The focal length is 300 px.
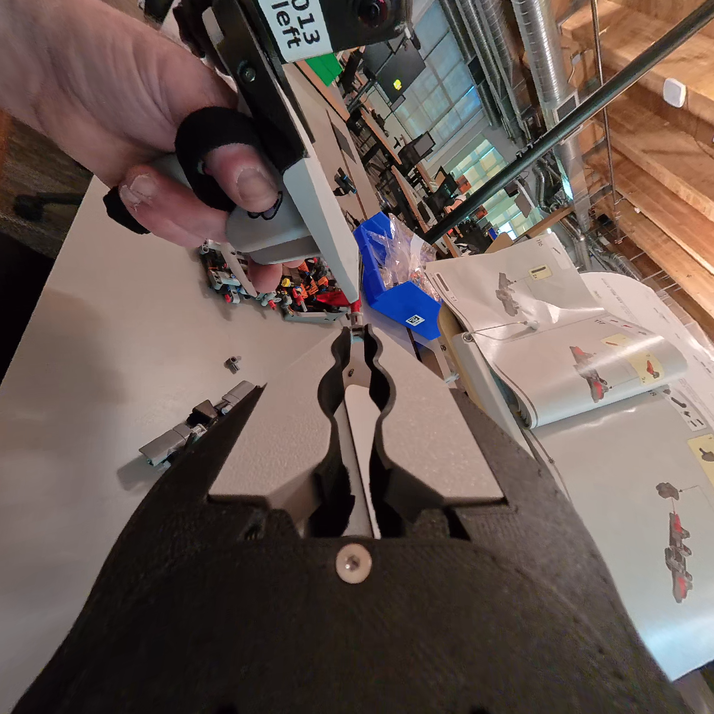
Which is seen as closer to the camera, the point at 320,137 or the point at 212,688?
the point at 212,688

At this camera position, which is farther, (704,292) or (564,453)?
(704,292)

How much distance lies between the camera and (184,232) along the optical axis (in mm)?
168

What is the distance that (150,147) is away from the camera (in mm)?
157

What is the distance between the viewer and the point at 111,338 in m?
0.23

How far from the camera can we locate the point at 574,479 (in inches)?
10.64

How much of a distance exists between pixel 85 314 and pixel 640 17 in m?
5.93

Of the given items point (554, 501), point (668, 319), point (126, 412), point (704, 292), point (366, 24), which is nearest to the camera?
point (554, 501)

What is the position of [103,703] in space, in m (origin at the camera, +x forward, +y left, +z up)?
(0.037, 0.031, -0.042)

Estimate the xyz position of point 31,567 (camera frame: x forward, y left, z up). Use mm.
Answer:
(153, 167, -108)

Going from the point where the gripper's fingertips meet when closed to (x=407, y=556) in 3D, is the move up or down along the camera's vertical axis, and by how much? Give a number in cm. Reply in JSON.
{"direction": "down", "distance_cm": 4.8}

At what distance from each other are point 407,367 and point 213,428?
6.2 centimetres

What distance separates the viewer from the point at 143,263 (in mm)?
286

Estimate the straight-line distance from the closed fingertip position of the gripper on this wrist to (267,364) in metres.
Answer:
0.21

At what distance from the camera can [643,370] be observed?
306 mm

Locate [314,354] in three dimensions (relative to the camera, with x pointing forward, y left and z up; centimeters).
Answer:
(10.9, 1.6, 0.1)

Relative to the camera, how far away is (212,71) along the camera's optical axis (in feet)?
0.45

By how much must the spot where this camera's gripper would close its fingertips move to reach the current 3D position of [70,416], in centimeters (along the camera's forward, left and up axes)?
(4.1, 18.5, -5.3)

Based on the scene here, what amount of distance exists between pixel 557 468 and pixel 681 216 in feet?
22.63

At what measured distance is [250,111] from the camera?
0.445 ft

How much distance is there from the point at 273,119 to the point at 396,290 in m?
0.47

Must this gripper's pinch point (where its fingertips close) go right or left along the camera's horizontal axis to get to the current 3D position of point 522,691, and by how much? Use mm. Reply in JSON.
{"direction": "right", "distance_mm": 20}

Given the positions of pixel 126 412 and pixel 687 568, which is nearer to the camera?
pixel 126 412

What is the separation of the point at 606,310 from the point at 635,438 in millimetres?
170

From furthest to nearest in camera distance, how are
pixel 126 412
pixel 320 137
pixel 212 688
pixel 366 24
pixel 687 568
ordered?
pixel 320 137
pixel 687 568
pixel 126 412
pixel 366 24
pixel 212 688

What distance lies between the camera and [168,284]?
0.965ft

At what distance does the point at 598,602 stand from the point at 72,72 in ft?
0.83
